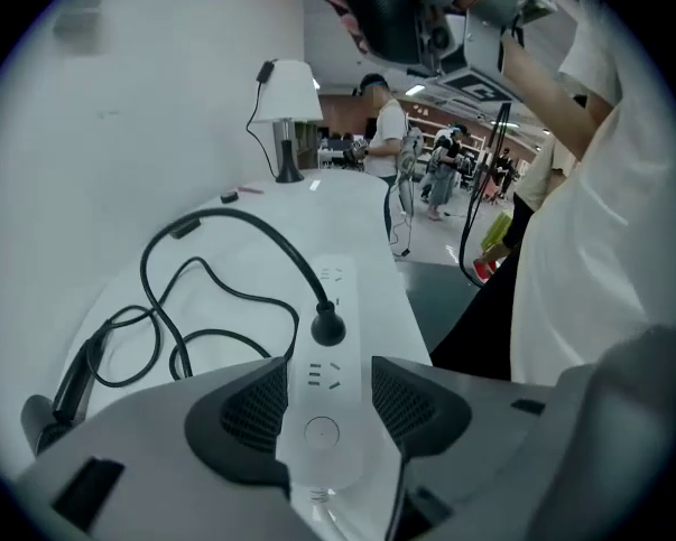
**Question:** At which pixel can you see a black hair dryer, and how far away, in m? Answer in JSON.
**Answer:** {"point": null, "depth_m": null}

**Question:** Need to know if the surface at (274,289) is further from the camera than the surface at (383,411). Answer in JSON.
**Answer:** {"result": true}

